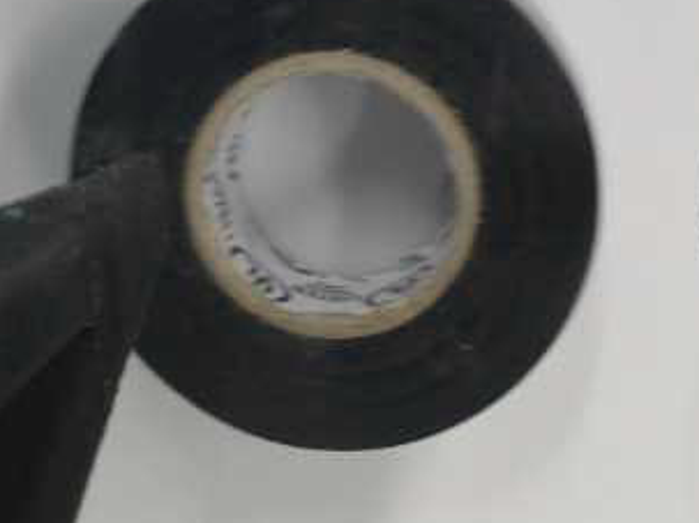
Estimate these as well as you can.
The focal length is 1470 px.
Question: distance from camera to the black tape roll located at [333, 187]? Reply in plain English.
Answer: 0.20 m.

Question: So is the spot at pixel [527, 464] further from the camera than 0.5 m, would you say? Reply YES or NO.
Answer: NO

Question: Give the 3D distance separating the spot at pixel [427, 349] and the black tape roll located at [333, 187]. Reply in plain English.
Answer: I'd say 0.03 m.

Question: Are the camera and the spot at pixel [400, 505] separated by more than 0.45 m? Reply YES or NO.
Answer: NO

Question: How far is it from the spot at pixel [370, 236] over to the spot at pixel [3, 464]? Reply in plain English.
Answer: Just about 0.07 m.

Question: Can you tell if the spot at pixel [3, 464] is closer to the camera than the spot at pixel [370, 236]? Reply YES or NO.
Answer: YES

Question: Estimate the distance from the camera to the spot at pixel [633, 196]. Reply in plain English.
Answer: The spot at pixel [633, 196] sits about 0.20 m away.

Question: i need the depth for the spot at pixel [665, 127]
Reply in plain English.
Answer: 0.19 m or so.

